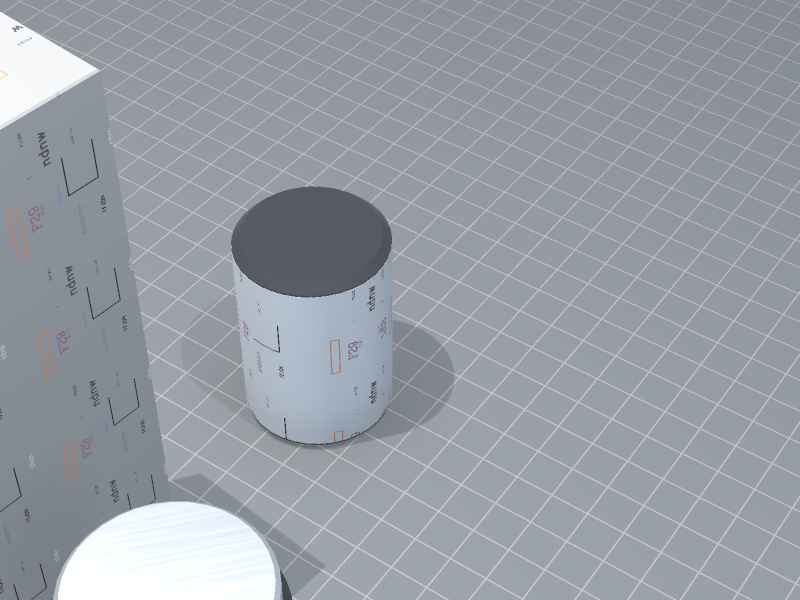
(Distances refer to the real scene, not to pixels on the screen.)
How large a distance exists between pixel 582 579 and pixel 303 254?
7.67 inches

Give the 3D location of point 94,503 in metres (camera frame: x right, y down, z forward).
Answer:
(-0.124, 0.083, 0.627)

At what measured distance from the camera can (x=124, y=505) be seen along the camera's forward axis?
0.645 m

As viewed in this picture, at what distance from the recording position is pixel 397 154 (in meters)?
0.918

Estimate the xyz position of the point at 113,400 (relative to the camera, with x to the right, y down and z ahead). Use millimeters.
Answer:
(-112, 39, 604)

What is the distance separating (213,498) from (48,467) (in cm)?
15.3

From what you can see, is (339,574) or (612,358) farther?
(612,358)

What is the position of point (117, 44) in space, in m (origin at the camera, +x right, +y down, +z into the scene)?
(-0.183, -0.166, 0.998)

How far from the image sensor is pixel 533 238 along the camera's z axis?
865 mm

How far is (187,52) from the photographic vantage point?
39.04 inches

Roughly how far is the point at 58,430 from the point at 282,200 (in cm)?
18.2

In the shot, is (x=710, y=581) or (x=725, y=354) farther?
(x=725, y=354)

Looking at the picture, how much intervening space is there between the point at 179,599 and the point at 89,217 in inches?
5.45

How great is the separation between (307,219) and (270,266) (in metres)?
0.035

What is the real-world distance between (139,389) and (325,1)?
1.590ft

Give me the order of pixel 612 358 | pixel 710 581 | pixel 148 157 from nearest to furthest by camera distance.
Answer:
pixel 710 581
pixel 612 358
pixel 148 157

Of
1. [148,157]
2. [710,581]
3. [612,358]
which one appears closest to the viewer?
[710,581]

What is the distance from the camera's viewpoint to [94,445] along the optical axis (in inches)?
23.94

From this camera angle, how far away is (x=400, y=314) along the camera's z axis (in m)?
0.822

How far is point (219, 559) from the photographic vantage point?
55.7cm

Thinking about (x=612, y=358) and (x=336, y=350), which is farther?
(x=612, y=358)

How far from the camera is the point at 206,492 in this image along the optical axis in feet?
2.416

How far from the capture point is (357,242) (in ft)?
2.296
